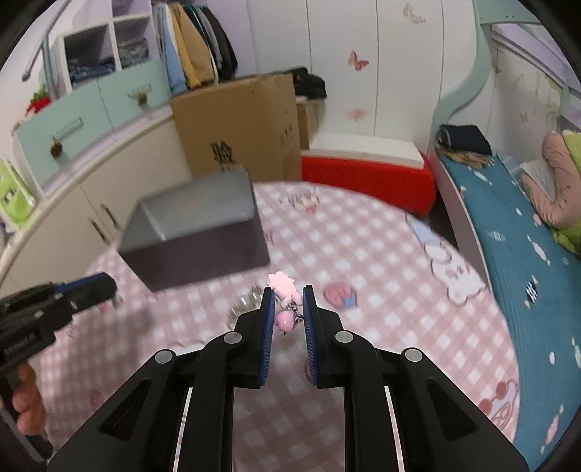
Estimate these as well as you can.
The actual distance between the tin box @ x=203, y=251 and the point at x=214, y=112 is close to 29.1 inches.
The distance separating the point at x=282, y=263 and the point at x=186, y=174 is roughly 36.9 inches.
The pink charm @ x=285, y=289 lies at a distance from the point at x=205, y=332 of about 4.1 inches.
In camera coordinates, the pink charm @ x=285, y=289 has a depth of 5.0 inches.
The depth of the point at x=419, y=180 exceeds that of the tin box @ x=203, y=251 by 32.7 inches.
